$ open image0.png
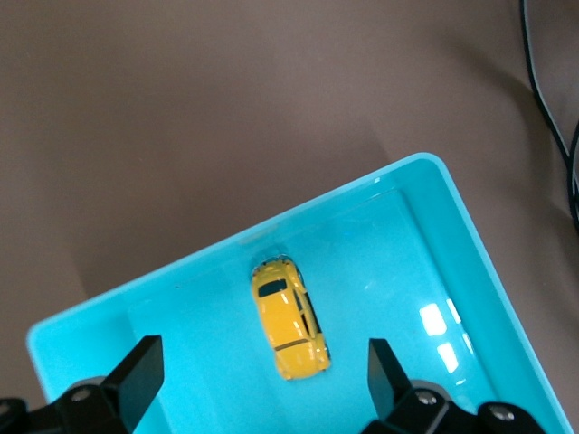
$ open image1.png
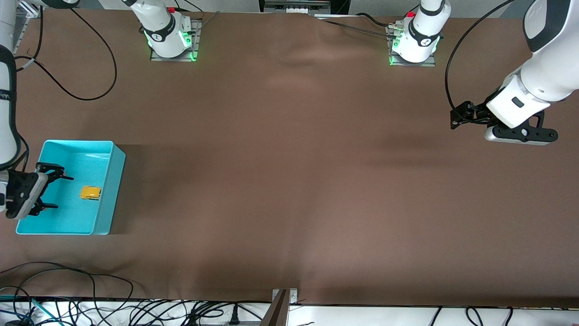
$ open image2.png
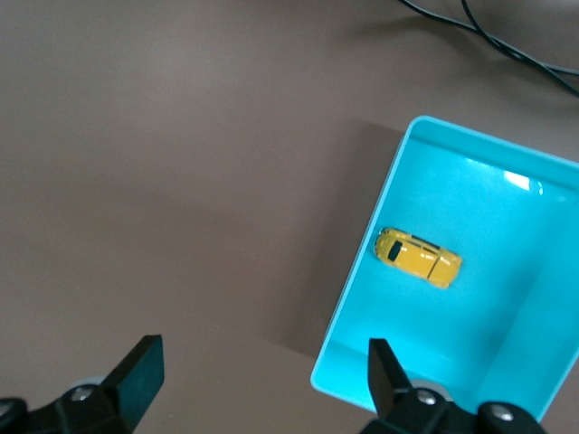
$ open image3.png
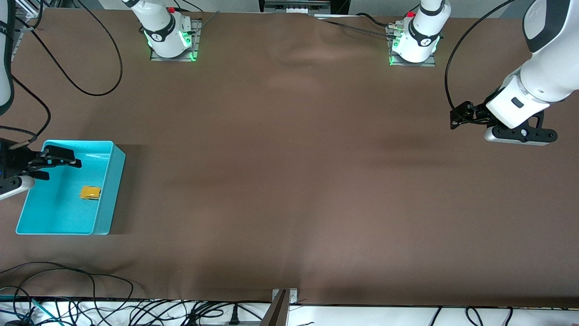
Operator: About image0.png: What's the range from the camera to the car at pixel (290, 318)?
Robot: Around 29.6 cm
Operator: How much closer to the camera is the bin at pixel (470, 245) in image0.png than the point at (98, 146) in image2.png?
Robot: 28.5 cm
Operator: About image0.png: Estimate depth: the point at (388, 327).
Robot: Around 31.4 cm
